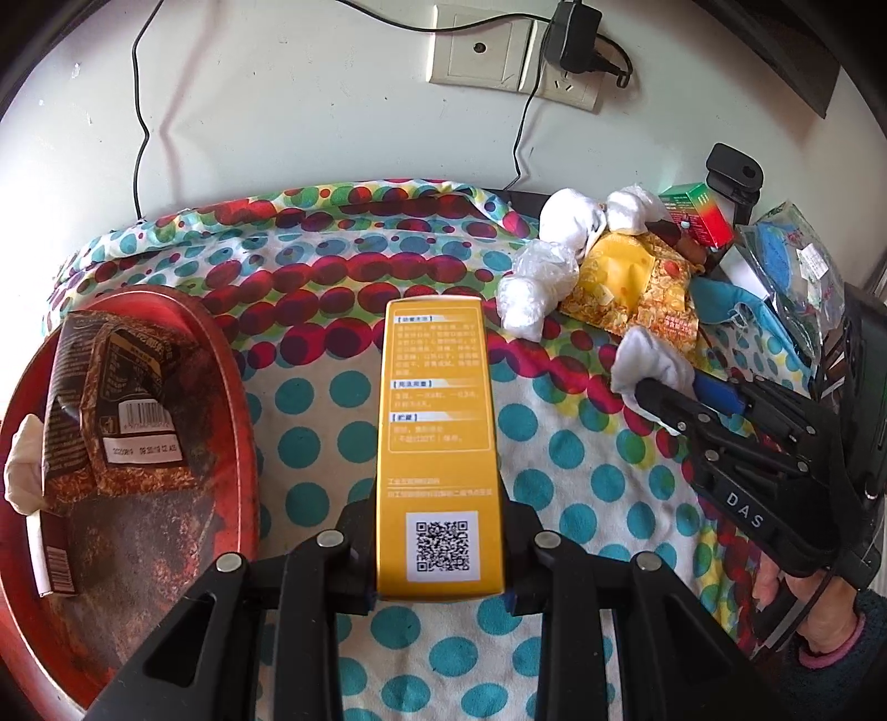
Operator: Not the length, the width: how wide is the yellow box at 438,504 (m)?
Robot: 0.030 m
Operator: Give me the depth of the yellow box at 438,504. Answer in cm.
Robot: 7.8 cm
